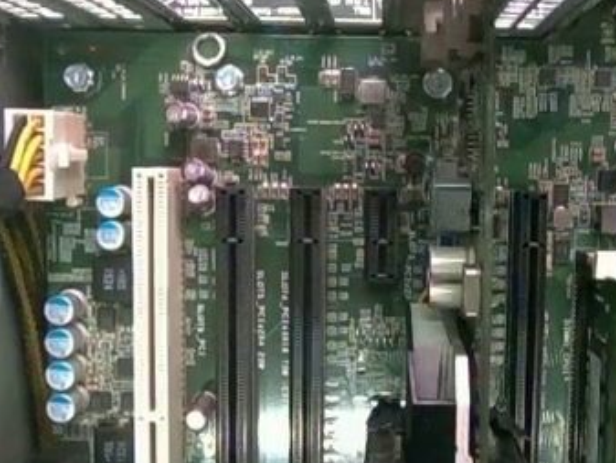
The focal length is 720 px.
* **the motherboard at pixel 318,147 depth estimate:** 20.5 centimeters
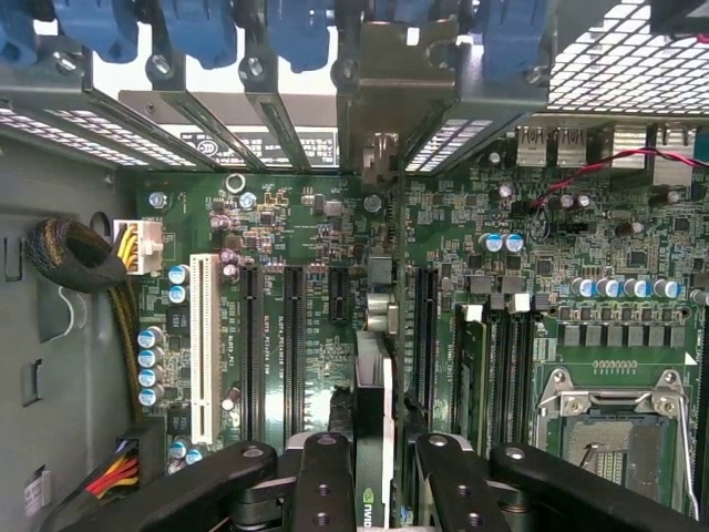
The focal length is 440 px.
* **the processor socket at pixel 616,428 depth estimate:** 21.3 centimeters
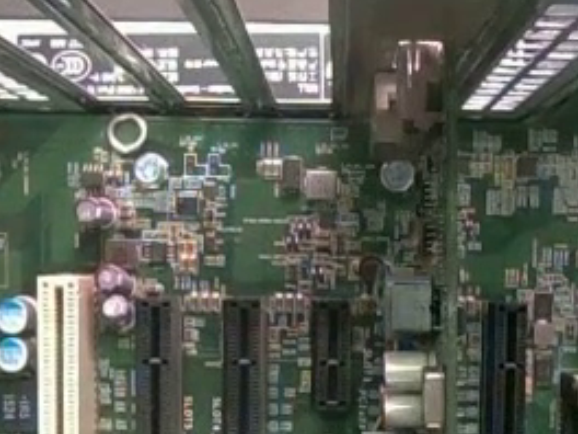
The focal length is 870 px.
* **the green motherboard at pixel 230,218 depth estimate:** 20.9 centimeters
